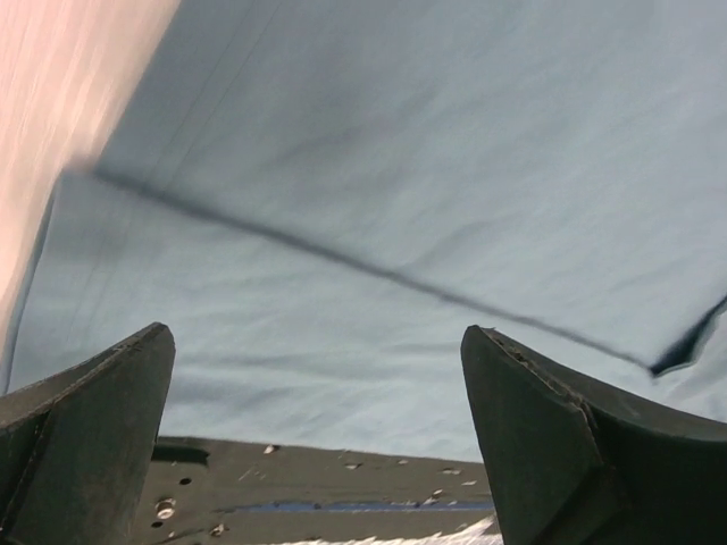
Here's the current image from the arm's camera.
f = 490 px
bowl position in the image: Can't see any bowl
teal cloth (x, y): (443,170)
